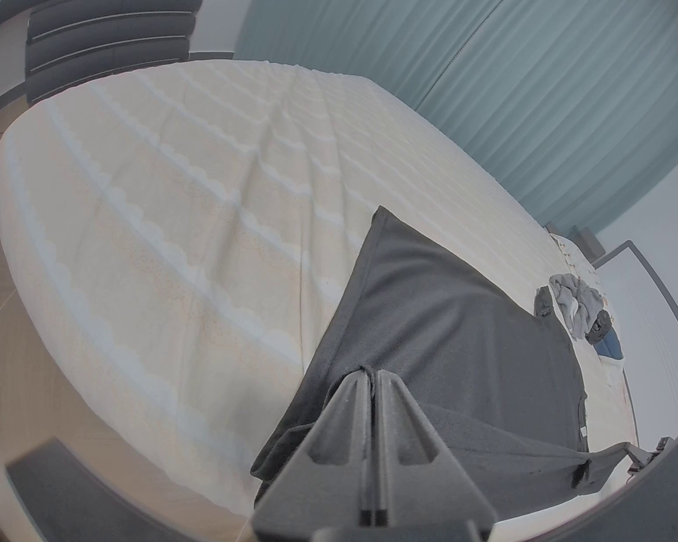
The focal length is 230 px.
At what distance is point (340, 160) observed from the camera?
334 millimetres

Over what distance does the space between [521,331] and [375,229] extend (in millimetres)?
310

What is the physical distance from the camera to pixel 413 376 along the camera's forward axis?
0.191 m

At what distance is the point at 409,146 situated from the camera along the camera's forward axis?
0.557 meters

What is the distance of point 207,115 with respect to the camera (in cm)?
26.2

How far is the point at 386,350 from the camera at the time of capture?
19.4 cm

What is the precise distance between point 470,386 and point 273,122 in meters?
0.450

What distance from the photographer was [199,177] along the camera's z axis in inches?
8.05

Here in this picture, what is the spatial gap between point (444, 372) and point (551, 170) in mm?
1772

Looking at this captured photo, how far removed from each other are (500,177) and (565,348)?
137.8 cm

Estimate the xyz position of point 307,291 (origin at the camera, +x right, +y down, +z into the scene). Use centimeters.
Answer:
(-2.6, 1.8, 19.4)

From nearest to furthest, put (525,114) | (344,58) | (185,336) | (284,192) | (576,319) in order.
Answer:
(185,336) → (284,192) → (576,319) → (525,114) → (344,58)

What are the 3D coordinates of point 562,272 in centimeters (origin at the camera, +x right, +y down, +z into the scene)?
(101.3, 2.2, 74.9)

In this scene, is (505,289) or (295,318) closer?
(295,318)

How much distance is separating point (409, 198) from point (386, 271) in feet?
0.643

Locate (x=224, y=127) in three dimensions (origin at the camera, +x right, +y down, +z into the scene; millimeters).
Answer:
(-161, -190, 264)

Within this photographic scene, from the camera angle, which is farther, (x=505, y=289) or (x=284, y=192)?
(x=505, y=289)

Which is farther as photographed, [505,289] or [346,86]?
[346,86]

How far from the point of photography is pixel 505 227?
60.3cm

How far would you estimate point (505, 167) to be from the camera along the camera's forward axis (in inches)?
48.00

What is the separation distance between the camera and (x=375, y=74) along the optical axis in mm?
1201

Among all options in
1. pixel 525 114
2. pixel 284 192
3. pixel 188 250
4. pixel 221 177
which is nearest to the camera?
pixel 188 250

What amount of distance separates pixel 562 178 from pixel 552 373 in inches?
63.73
